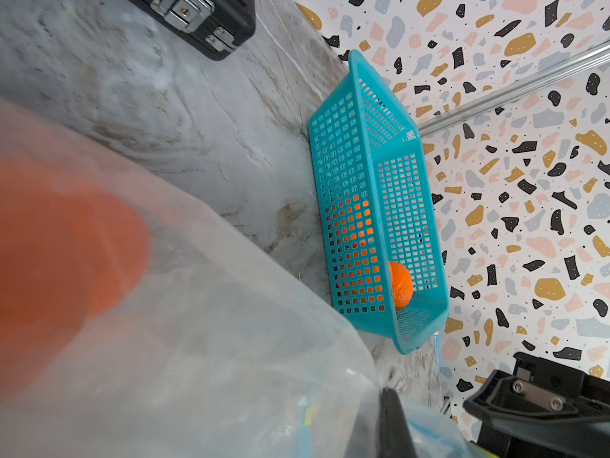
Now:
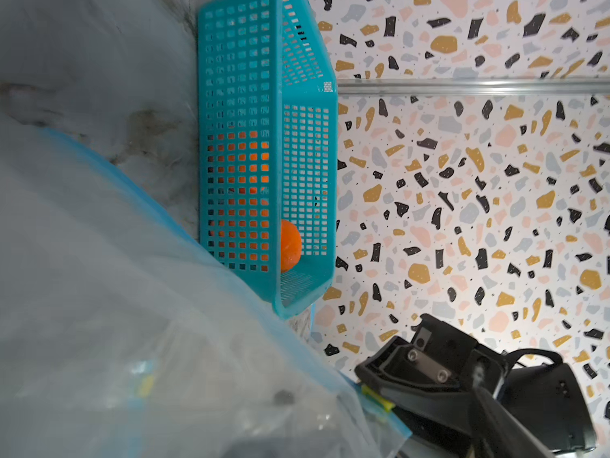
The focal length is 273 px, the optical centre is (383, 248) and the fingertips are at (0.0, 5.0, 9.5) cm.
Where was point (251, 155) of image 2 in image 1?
[357, 215]
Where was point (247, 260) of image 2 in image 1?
[367, 303]
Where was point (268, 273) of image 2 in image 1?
[386, 312]
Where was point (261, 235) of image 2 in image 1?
[375, 279]
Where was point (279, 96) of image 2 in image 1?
[370, 160]
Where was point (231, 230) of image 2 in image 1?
[352, 280]
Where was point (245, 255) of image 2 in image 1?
[365, 298]
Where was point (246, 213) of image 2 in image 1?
[361, 263]
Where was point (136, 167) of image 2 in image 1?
[285, 247]
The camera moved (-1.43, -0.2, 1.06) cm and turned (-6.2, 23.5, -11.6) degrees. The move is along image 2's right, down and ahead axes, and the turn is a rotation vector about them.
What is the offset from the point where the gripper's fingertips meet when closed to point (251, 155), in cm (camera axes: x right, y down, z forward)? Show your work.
Match in image 1: (357, 215)
Lens distortion: small
Corrected for the turn = (357, 215) rotated by (6.2, -23.5, 11.6) degrees = (243, 160)
Shift in x = 243 − 251 = -8 px, too small to triangulate
Depth by eye ≈ 27.4 cm
Right of the camera ≈ -13.2 cm
Down from the camera ≈ -8.7 cm
Offset = (right, down, depth) − fingertips = (-13.2, -8.7, 27.4) − (0.0, 5.0, 9.5) = (-13.2, -13.7, 17.9) cm
Between the fingers? no
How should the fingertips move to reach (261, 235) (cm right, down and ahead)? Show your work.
Match in image 1: (375, 279)
Lens distortion: small
Corrected for the turn = (375, 279) rotated by (6.2, -23.5, 11.6) degrees = (252, 236)
Shift in x = 252 − 261 = -9 px, too small to triangulate
Depth by eye ≈ 27.3 cm
Right of the camera = (x − centre x) × depth / focal length = (261 − 383) × 27.3 / 273 = -12.2 cm
Down from the camera = (y − centre y) × depth / focal length = (235 − 248) × 27.3 / 273 = -1.3 cm
Offset = (right, down, depth) − fingertips = (-12.2, -1.3, 27.3) − (0.0, 5.0, 9.5) = (-12.2, -6.3, 17.8) cm
Between the fingers? no
